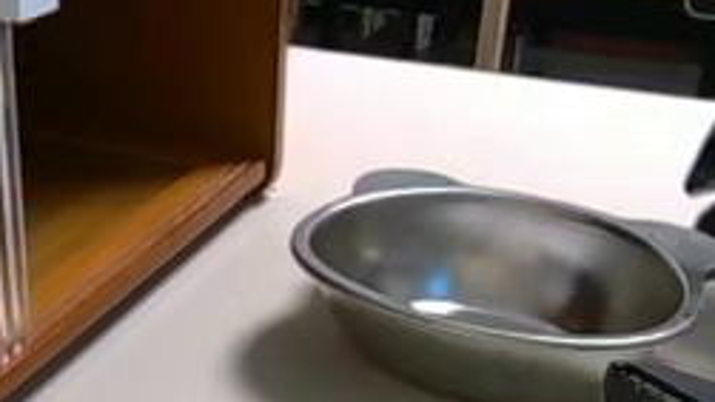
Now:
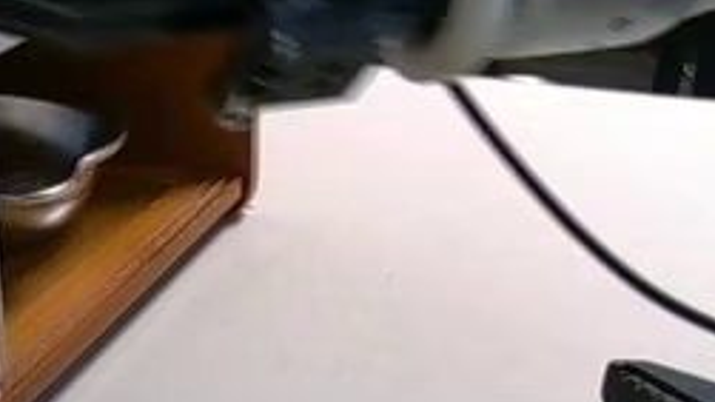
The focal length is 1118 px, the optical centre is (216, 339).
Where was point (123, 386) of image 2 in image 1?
[140, 350]
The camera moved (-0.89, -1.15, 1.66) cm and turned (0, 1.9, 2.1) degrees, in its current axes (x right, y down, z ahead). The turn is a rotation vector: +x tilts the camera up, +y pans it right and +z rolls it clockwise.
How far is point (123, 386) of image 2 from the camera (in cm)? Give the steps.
Match in image 1: (140, 350)
Lens distortion: small
With the camera's turn undone = (140, 350) rotated by (0, -1.9, -2.1) degrees = (103, 353)
Parallax in y = 353 - 386 = -33 px
Pixels from centre = 353 - 339 = 14 px
Depth = (focal length · move down - pixels from centre · move ahead) / parallax = (1118 · (-1.15) - 14 · 1.66) / (-33) = (-1285.7 - 23.24) / (-33) = -1308.94 / (-33) = 39.7 cm
